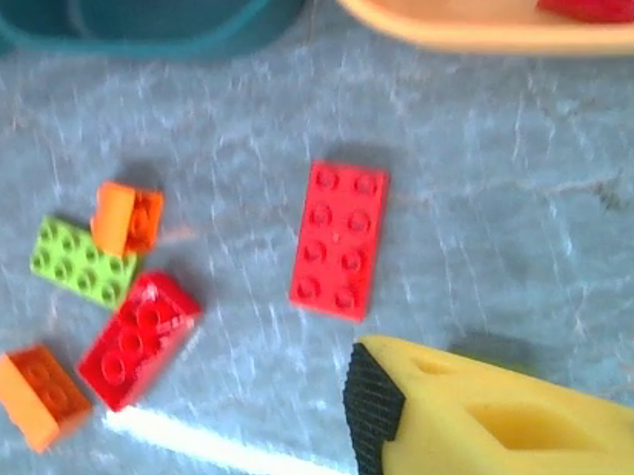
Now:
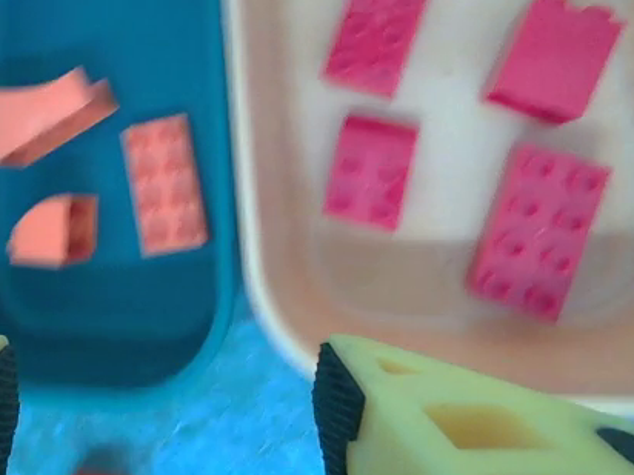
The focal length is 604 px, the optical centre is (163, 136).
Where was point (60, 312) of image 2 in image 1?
[125, 34]
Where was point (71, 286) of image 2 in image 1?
[139, 10]
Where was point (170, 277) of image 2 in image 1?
[234, 0]
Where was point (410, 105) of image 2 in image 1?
out of view
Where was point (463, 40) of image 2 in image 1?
out of view
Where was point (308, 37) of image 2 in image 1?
out of view
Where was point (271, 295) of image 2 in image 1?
out of view
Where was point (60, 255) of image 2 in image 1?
out of view
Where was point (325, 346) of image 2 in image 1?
on the gripper
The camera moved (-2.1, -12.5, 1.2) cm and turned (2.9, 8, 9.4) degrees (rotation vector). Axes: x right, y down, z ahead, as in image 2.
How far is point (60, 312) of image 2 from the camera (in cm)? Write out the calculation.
Same point in image 1: (125, 34)
Lens distortion: small
With the camera's turn undone = (125, 34) rotated by (-2.9, -8, -9.4) degrees = (26, 78)
Disparity in y = 78 - 312 = -234 px
Pixels from centre = 78 - 136 = -58 px
Depth = (focal length · move down - pixels from centre · move ahead) / disparity = (604 · (-12.5) - (-58) · 1.2) / (-234) = (-7550 - (-69.6)) / (-234) = -7480.4 / (-234) = 32.0 cm
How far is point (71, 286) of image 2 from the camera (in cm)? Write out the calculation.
Same point in image 1: (139, 10)
Lens distortion: small
With the camera's turn undone = (139, 10) rotated by (-2.9, -8, -9.4) degrees = (36, 52)
Disparity in y = 52 - 286 = -234 px
Pixels from centre = 52 - 136 = -84 px
Depth = (focal length · move down - pixels from centre · move ahead) / disparity = (604 · (-12.5) - (-84) · 1.2) / (-234) = (-7550 - (-100.8)) / (-234) = -7449.2 / (-234) = 31.8 cm
